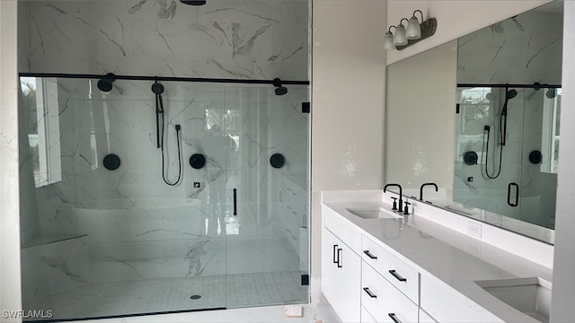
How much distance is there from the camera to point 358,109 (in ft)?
11.0

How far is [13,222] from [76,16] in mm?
2033

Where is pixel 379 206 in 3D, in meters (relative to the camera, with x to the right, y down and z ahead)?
(0.77, 0.38, 3.21)

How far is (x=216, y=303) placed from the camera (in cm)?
342

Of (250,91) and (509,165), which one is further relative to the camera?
(250,91)

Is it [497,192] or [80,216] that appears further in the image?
[80,216]

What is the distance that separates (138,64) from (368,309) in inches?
124

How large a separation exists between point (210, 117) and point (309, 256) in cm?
164

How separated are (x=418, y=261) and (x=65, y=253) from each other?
329cm

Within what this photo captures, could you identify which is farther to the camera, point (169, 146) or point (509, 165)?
point (169, 146)

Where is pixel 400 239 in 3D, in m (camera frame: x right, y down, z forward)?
(0.62, 0.43, 2.14)

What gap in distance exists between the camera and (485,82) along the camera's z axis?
2.29 m

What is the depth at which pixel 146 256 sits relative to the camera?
3855mm

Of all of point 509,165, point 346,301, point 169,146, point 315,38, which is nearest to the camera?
point 509,165

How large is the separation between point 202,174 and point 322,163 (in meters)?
1.28

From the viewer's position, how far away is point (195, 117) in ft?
12.5

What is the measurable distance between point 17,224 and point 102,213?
0.91 m

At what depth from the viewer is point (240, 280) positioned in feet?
12.3

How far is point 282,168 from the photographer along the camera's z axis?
151 inches

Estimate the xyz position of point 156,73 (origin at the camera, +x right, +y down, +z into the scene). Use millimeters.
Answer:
(-1320, -893, 3898)

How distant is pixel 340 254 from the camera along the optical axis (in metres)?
2.83

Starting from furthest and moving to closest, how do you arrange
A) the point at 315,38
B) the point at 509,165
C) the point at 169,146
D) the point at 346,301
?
the point at 169,146
the point at 315,38
the point at 346,301
the point at 509,165

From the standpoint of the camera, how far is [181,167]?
3.91 m
